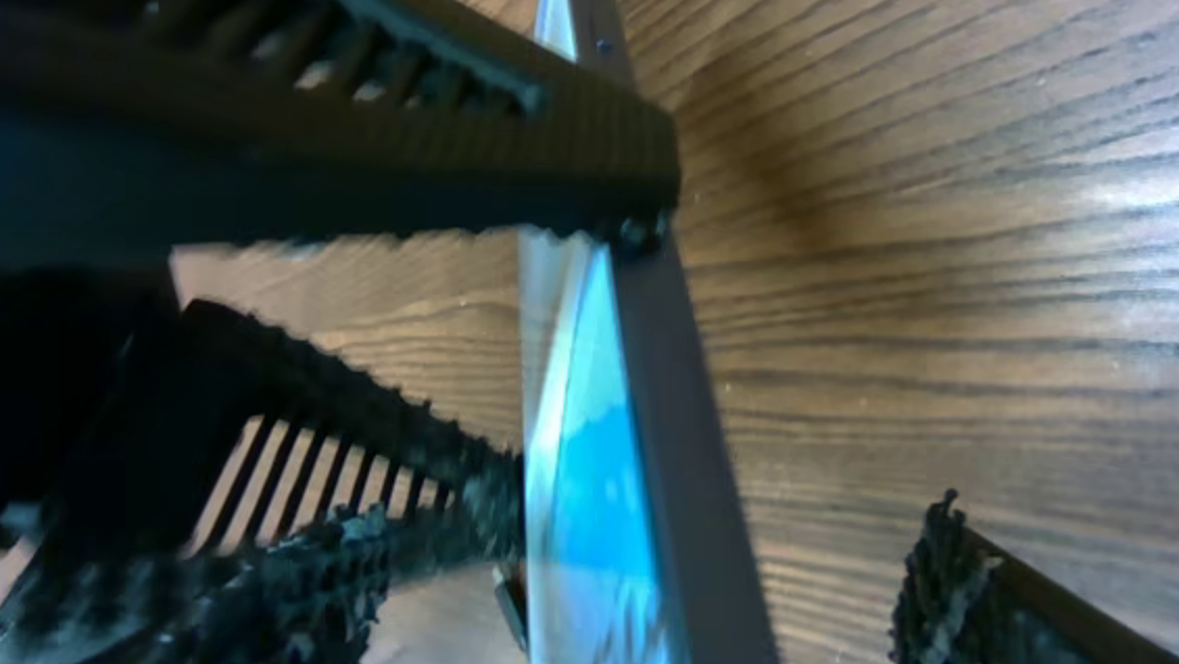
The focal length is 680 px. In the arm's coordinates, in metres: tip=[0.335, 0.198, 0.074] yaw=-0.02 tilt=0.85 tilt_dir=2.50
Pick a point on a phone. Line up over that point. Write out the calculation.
Phone: at (620, 452)
Spot straight below the gripper: (904, 458)
Gap right in the picture ≈ 0.012 m, ignoring height (the point only appears left of the landing spot because of the viewpoint)
Gap up in the picture ≈ 0.017 m
Picture right, in the arm's axes = (cos(yaw), sin(yaw)) = (cos(-0.02), sin(-0.02)) = (1.000, -0.020)
Picture up, in the arm's axes = (-sin(yaw), cos(yaw)) = (0.020, 1.000)
Move = gap right × picture right + gap up × picture up = 0.012 × (1.000, -0.020) + 0.017 × (0.020, 1.000) = (0.012, 0.017) m
Goal = tip + move = (0.335, 0.198) + (0.012, 0.017) = (0.347, 0.215) m
Distance to move = √(0.012² + 0.017²) = 0.021 m
Lined up to begin with (within 0.02 m)? 0.021 ≥ 0.02, so no
